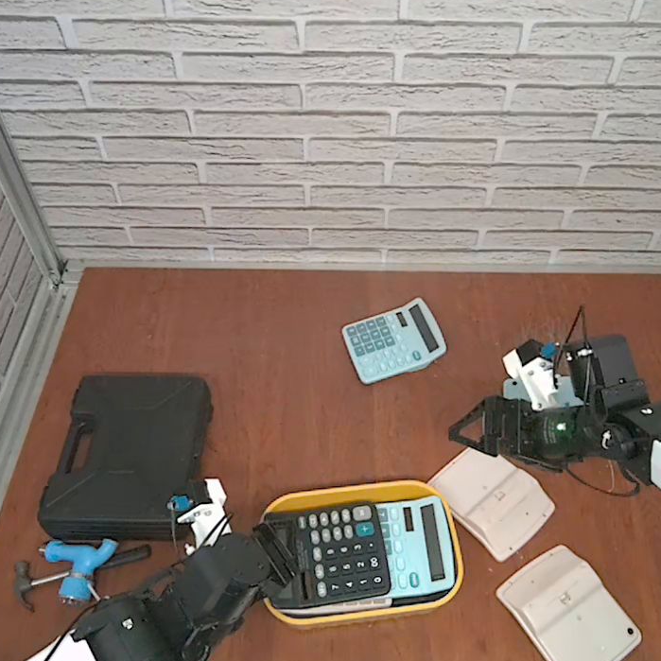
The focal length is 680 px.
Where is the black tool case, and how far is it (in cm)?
(134, 442), 94.5 cm
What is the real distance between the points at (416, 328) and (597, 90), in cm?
44.4
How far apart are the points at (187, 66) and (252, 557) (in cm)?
69.6
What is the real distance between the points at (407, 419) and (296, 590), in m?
0.324
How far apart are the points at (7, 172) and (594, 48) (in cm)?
90.0
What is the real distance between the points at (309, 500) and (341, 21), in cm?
64.4
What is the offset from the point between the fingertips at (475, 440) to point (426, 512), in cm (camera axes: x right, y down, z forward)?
-5.9, 9.3, 1.1
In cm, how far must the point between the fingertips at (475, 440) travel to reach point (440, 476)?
12.8
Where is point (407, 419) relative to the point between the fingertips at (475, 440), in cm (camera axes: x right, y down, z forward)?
-7.0, -0.4, 17.7
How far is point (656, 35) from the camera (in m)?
0.941
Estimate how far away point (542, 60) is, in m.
0.968
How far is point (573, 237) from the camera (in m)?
1.221
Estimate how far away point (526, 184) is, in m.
1.137
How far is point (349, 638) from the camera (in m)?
0.832
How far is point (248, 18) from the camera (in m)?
0.921
